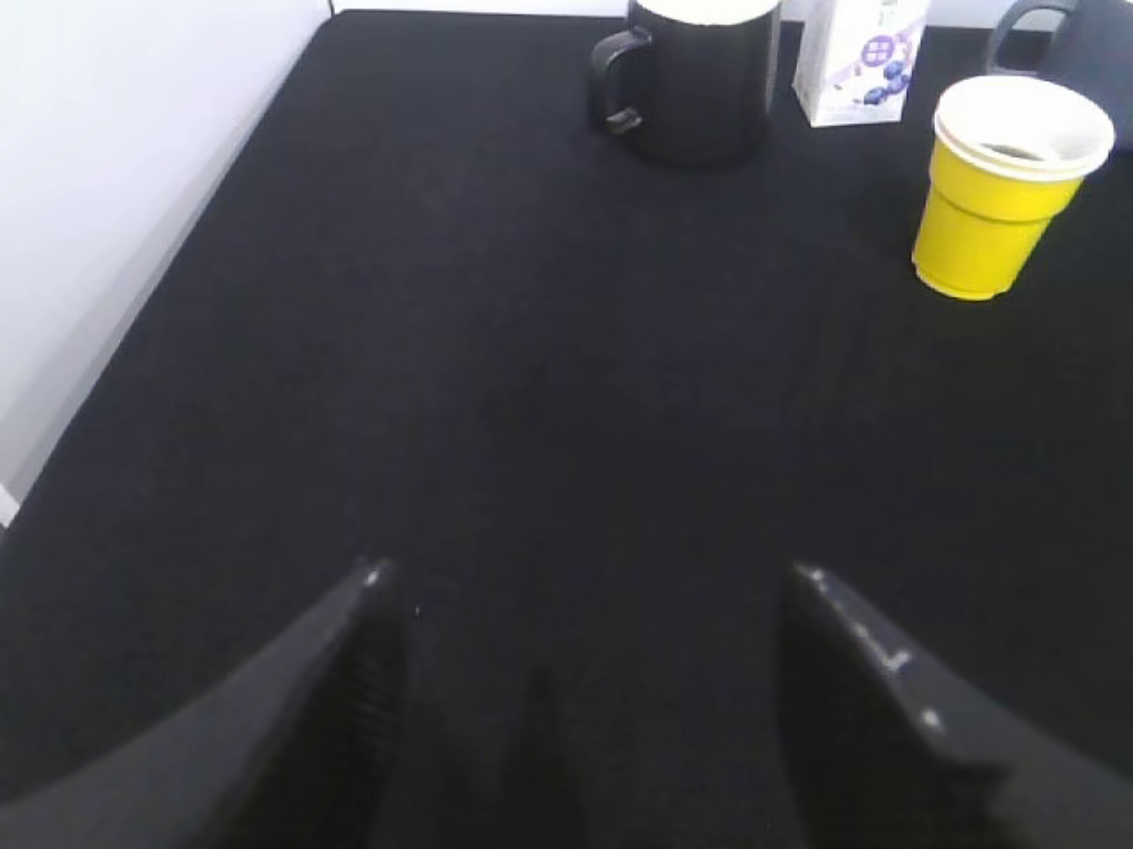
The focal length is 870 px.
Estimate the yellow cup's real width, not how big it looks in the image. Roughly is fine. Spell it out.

Six centimetres.

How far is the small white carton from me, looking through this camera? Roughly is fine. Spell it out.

Fifty centimetres.

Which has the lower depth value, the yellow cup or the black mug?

The yellow cup.

